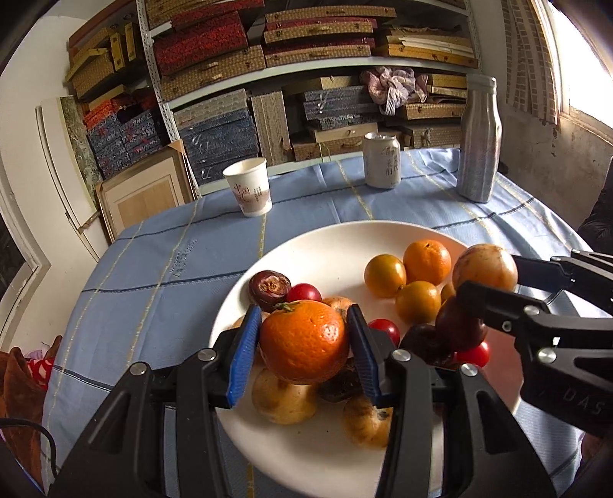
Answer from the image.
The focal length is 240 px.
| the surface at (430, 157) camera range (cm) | 44.3 |
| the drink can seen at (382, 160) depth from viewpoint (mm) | 343 |
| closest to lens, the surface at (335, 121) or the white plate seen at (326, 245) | white plate seen at (326, 245) |
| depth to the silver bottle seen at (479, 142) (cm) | 25.4 |
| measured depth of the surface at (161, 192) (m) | 1.041 |
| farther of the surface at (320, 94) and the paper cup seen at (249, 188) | surface at (320, 94) |
